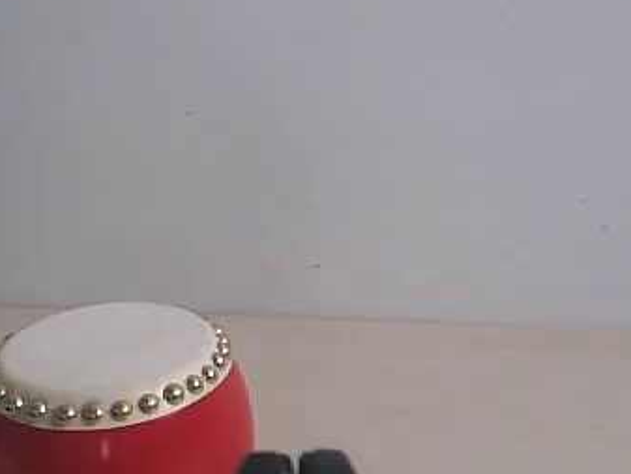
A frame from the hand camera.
What's the range from the camera to pixel x=261, y=227? Give it in cm. Return JSON.

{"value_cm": 67.6}

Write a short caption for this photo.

A red drum with a white top and shiny studs sits on a light surface in front of a plain grey wall.

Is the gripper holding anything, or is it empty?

It looks empty

Depth check: which is nearer the camera, pixel x=96, y=266 or pixel x=547, y=422? Return JSON.

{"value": "pixel x=547, y=422"}

In this picture, how far from the camera is the drum at x=113, y=446? Give it in cm. Return JSON.

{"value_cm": 39.2}

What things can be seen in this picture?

A red drum with metal studs, a pale tabletop, a plain wall and the dark tips of a gripper.

What's the range from the camera to pixel x=450, y=287? Give it in cm. Return JSON.

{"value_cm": 67.2}

